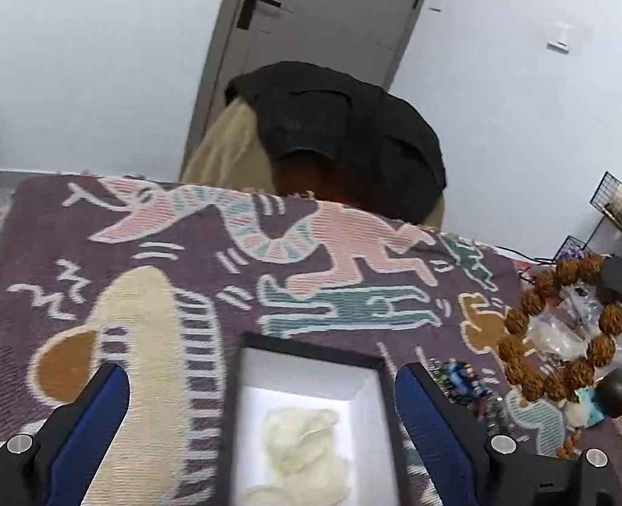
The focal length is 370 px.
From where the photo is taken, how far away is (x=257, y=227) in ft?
1.423

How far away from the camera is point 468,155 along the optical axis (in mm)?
1290

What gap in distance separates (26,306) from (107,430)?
21.9 cm

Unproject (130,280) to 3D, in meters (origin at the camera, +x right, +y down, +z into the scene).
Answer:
(-0.158, 0.024, 0.299)

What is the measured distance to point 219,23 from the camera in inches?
51.23

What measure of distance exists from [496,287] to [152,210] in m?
0.529

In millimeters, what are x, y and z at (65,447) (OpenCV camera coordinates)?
(-53, 44, 61)

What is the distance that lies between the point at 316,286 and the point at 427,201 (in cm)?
46.8

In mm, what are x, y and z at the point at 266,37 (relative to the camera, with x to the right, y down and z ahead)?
(-161, -933, 1409)

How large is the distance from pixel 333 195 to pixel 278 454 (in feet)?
2.094

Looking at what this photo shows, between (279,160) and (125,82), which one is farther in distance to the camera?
(125,82)

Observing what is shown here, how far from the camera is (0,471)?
47 millimetres

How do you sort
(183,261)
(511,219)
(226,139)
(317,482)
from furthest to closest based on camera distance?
(511,219) > (226,139) > (183,261) > (317,482)

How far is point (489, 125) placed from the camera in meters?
1.195

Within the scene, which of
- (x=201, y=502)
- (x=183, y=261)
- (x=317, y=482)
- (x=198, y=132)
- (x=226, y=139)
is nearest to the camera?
(x=201, y=502)

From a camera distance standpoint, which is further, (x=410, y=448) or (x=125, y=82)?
(x=125, y=82)

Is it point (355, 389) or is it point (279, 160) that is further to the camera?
point (279, 160)

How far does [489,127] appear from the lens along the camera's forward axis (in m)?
1.194

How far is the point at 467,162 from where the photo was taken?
4.254 ft

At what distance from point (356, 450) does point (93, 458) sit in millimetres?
210

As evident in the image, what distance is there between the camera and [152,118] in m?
1.476

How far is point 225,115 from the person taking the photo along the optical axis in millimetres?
652

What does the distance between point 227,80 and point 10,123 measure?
1.032m
